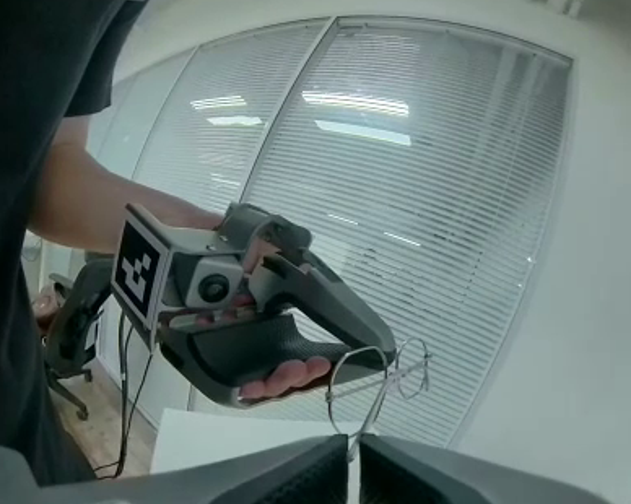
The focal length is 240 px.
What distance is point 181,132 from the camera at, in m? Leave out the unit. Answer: 1.304
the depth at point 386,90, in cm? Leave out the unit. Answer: 85.9
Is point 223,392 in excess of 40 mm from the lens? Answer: Yes
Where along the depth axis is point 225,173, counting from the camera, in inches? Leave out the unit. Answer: 43.0
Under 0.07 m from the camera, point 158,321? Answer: No
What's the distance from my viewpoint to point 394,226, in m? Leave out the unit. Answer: 0.762
